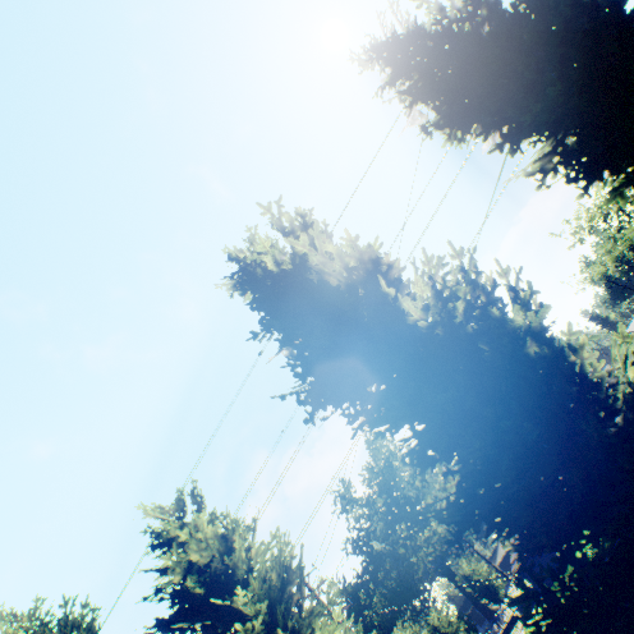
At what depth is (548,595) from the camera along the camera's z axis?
3931 millimetres

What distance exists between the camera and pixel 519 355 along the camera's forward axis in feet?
16.7

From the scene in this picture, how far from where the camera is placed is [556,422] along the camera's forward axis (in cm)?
532

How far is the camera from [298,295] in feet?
25.7

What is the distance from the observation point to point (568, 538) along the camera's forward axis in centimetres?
483

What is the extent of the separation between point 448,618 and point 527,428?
5561cm

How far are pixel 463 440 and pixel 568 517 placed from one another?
5.03 ft

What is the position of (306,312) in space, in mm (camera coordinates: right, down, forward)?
(-171, -87, 7657)

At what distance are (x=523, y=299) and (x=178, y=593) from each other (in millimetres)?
7717

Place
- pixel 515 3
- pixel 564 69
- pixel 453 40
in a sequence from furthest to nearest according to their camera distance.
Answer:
pixel 453 40 → pixel 515 3 → pixel 564 69

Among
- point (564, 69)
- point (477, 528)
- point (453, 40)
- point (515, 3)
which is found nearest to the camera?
point (477, 528)

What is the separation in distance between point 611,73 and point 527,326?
12.0 ft

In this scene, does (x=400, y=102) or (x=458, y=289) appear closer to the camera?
(x=458, y=289)

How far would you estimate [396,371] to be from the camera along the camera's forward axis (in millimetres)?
6714

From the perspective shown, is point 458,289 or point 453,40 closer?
point 458,289

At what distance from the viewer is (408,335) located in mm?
6248

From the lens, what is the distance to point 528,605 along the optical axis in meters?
3.81

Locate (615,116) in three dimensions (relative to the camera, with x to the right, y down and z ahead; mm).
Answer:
(4556, -3046, 5922)

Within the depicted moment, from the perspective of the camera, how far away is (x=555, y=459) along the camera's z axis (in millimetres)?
4743

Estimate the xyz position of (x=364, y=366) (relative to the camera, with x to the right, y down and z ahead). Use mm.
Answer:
(813, 805, 6679)

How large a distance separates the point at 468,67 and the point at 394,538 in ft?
255

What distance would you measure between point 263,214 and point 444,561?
8110 cm

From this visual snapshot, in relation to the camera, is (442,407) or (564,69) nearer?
(442,407)
